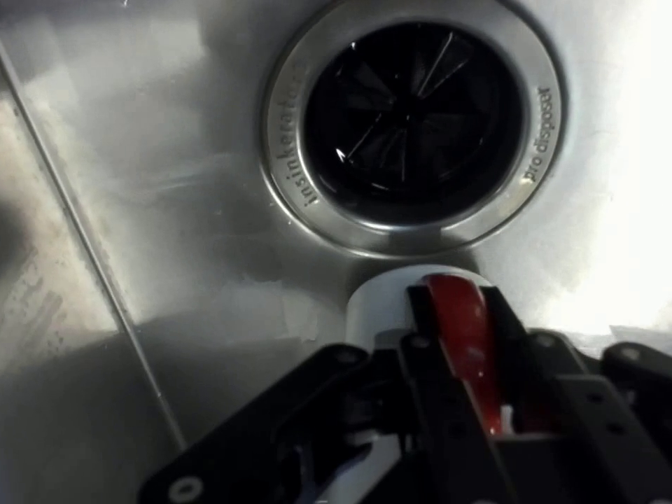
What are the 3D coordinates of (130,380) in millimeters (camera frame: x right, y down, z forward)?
(-107, 67, 274)

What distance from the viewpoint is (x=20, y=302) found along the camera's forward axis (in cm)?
18.7

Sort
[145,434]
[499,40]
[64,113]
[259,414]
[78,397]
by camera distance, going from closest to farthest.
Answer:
[259,414] < [499,40] < [64,113] < [78,397] < [145,434]

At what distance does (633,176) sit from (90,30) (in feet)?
0.69

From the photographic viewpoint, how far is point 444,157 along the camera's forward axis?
223 millimetres

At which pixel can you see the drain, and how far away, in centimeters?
[412, 115], 21.5 centimeters

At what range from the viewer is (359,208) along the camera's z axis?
22.5 cm

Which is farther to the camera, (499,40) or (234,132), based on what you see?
(234,132)

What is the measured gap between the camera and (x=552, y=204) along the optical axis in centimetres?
21.5

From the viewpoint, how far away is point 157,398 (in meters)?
0.30

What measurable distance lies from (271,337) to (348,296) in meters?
0.05

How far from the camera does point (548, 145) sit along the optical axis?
197 mm

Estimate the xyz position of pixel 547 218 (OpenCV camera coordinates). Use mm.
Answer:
(93, -15, 220)

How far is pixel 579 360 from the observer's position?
0.395 feet

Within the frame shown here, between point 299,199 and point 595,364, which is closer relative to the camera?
point 595,364

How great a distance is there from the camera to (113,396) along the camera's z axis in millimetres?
255

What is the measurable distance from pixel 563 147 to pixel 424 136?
0.185 ft

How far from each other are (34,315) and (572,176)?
0.21 metres
